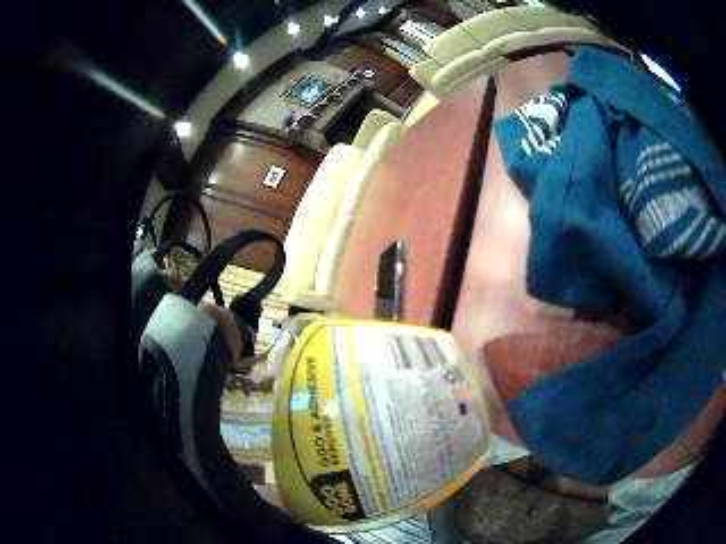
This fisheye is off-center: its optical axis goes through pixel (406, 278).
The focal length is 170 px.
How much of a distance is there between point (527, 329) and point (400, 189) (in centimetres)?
41.6

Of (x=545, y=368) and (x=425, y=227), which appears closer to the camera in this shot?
(x=545, y=368)

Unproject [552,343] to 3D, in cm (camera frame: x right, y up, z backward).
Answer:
(10.6, -4.8, -9.4)

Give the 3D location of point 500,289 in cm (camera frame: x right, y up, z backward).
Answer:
(8.7, -1.0, -14.7)

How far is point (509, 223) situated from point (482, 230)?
3.4 centimetres

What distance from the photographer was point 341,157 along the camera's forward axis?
1.318m

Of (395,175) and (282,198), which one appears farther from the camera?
(282,198)

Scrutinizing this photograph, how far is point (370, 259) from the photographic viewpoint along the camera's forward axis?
450 mm

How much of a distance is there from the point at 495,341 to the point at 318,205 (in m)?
1.588

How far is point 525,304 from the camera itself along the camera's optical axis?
0.122 meters

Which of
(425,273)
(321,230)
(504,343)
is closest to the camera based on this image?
(504,343)

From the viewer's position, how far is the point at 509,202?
0.515 ft

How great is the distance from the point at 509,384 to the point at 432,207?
0.855ft

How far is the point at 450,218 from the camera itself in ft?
0.738

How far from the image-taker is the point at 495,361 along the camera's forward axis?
13.0 cm

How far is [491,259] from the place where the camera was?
163 mm

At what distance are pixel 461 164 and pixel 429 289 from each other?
0.668 ft

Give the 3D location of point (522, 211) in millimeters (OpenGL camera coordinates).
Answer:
(115, 65, -141)

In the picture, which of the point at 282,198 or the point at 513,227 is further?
the point at 282,198

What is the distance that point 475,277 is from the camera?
0.576 feet

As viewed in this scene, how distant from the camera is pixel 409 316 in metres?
0.244

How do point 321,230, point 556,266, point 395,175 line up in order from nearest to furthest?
1. point 556,266
2. point 395,175
3. point 321,230

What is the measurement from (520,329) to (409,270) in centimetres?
18.5
